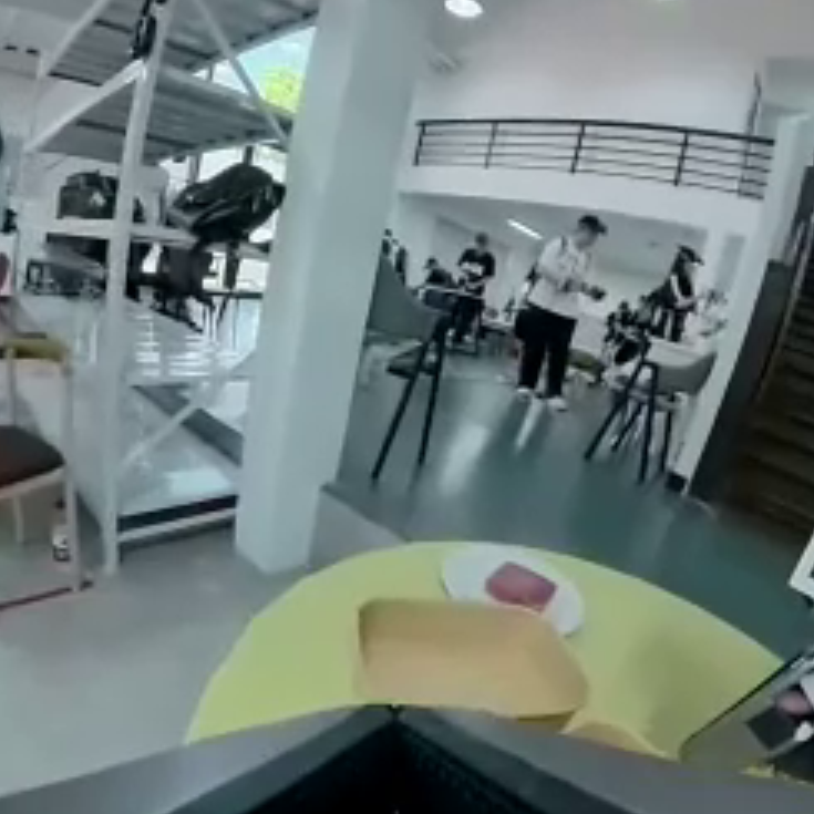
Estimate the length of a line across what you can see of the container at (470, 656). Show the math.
Actual size ~ 17.1 cm
Edge pixels: (360, 645), (578, 670)
Apparent size = sqrt((578 - 360)**2 + (670 - 645)**2) = 219 px
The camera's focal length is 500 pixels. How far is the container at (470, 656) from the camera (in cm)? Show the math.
Depth = focal length * actual size / apparent size = 500 * 17.1 / 219 = 39.0 cm
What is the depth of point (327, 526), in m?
1.627
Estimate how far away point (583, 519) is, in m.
1.866
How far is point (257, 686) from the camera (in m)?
0.324
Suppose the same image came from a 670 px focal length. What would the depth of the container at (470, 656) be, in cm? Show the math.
Depth = focal length * actual size / apparent size = 670 * 17.1 / 219 = 52.3 cm
